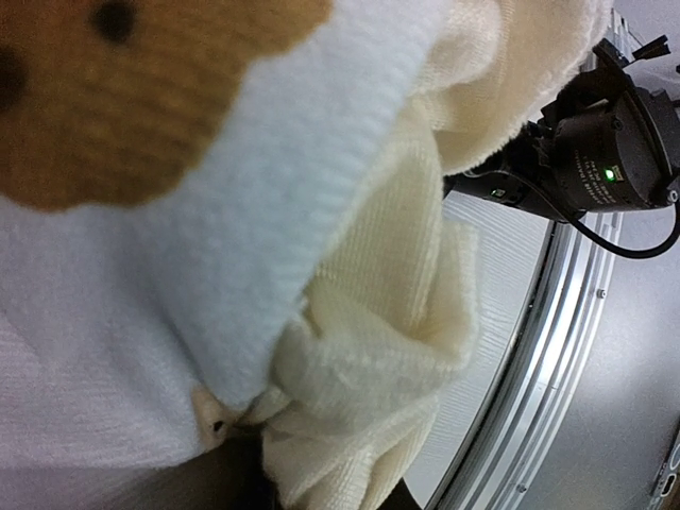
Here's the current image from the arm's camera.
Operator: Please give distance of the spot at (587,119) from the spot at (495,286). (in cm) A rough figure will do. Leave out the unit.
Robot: 22
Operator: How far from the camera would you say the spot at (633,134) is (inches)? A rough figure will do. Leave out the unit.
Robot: 4
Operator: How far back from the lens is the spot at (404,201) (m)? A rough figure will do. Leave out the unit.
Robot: 0.05
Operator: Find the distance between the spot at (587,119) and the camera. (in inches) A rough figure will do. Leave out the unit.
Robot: 5
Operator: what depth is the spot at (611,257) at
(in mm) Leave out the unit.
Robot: 349
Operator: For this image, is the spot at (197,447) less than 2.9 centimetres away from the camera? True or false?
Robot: false
